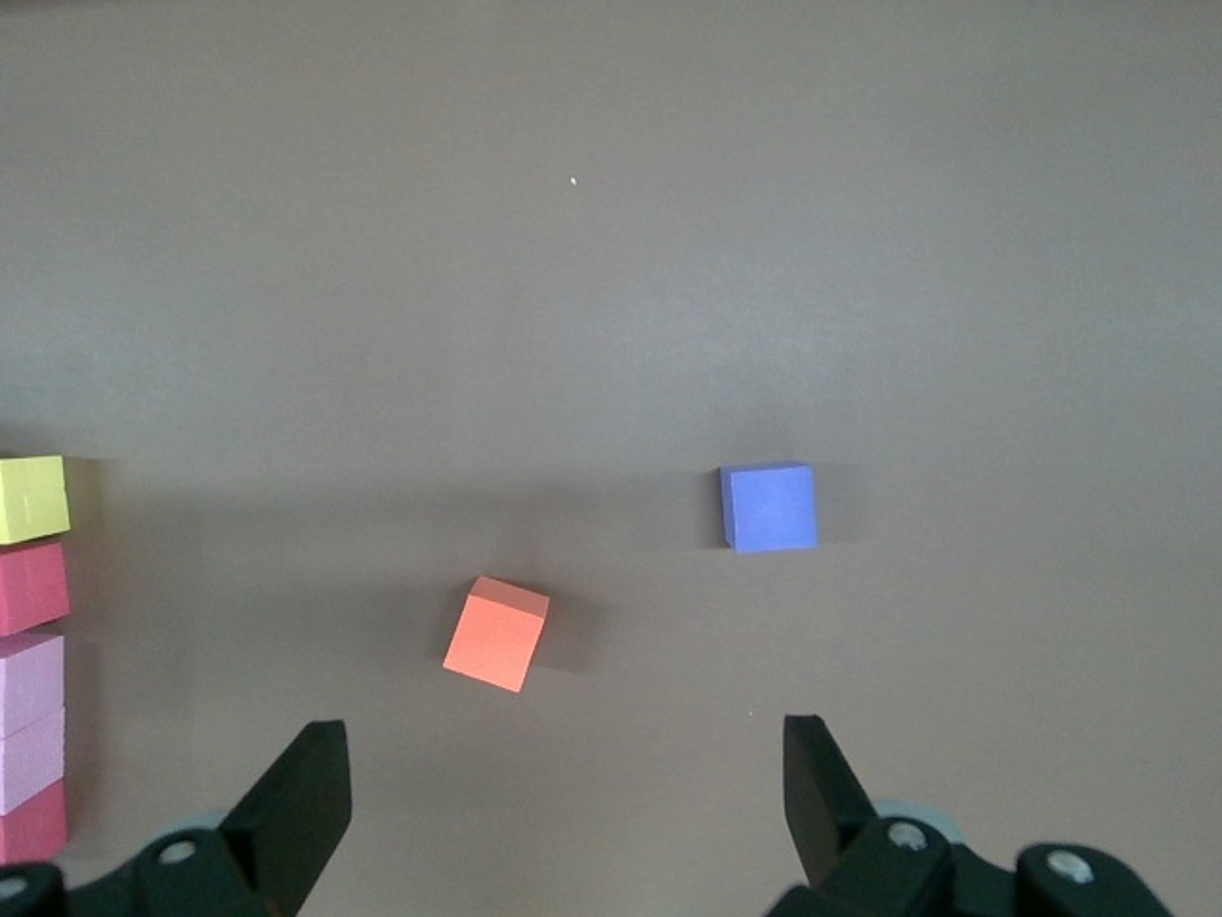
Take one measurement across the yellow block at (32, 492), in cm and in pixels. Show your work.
Physical span: about 6.1 cm
Endpoints: (31, 459), (35, 537)
Span in pixels = sqrt((35 - 31)^2 + (537 - 459)^2) = 78 px
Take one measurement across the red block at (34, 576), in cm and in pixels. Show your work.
Physical span: about 6.4 cm
Endpoints: (34, 543), (34, 625)
Span in pixels = 625 - 543 = 82 px
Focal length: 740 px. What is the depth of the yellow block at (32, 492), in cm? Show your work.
Distance = focal length * physical span / span in pixels = 740 * 6.1 / 78 = 57.9 cm
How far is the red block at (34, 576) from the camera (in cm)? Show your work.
Distance = focal length * physical span / span in pixels = 740 * 6.4 / 82 = 57.8 cm
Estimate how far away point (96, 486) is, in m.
0.595
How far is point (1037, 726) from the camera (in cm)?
60.6
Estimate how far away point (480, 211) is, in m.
0.577
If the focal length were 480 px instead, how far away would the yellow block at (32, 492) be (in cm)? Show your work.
Distance = focal length * physical span / span in pixels = 480 * 6.1 / 78 = 37.5 cm
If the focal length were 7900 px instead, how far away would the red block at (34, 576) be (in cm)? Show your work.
Distance = focal length * physical span / span in pixels = 7900 * 6.4 / 82 = 616.6 cm
